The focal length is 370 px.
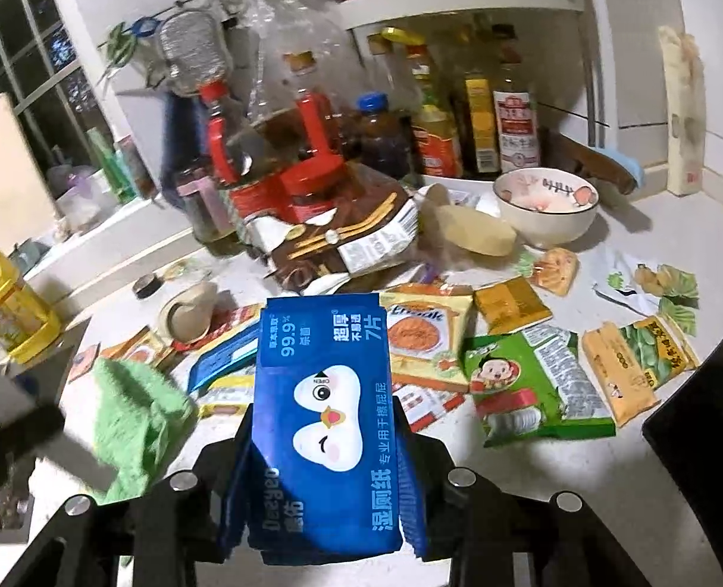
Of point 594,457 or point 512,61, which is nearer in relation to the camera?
point 594,457

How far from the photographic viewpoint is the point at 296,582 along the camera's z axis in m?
0.182

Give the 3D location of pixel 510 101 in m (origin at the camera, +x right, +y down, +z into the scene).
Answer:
(0.205, -0.259, 0.414)

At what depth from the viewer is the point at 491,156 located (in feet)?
1.628

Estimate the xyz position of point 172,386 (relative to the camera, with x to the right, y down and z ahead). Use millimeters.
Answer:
(-191, 93, 327)

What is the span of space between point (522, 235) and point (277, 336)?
1.131ft

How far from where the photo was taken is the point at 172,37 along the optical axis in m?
0.369

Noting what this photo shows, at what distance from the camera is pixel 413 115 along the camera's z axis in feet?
1.552

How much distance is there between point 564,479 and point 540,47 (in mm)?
500

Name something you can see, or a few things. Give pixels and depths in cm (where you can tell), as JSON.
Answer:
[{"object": "green cloth", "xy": [137, 420], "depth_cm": 27.8}, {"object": "white bowl", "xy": [547, 206]}, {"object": "blue wet-wipe packet", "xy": [326, 420], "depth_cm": 9.5}, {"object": "brown bag", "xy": [338, 241], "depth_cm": 35.2}, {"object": "yellow jug", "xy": [5, 307]}, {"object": "paper cup", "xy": [187, 310], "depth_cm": 36.9}]

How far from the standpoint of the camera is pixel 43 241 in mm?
572

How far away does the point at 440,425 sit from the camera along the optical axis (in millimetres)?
258

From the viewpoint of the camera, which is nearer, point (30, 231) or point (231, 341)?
point (231, 341)

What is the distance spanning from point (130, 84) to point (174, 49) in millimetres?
104

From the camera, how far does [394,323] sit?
0.304 m

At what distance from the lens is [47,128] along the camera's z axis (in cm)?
57.9

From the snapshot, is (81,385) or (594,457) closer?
(594,457)

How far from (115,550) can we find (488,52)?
22.81 inches
